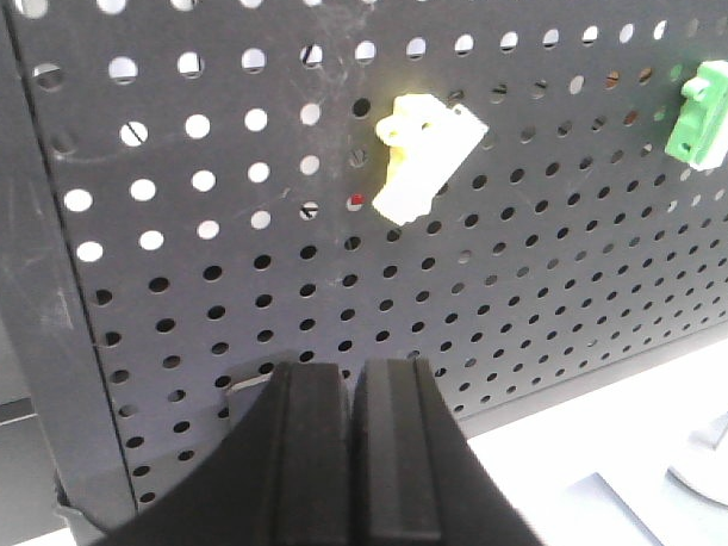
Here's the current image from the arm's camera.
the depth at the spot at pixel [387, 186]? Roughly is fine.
It's about 7 in away.

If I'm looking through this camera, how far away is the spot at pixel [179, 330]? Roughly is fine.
I'd say 7 in.

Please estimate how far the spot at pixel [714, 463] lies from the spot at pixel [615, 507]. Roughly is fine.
Approximately 11 in.

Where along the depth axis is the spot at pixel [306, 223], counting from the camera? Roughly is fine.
About 7 in.

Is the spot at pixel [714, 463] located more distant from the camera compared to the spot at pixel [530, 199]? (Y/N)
Y.

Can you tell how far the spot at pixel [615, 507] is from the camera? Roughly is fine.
50 in, roughly.

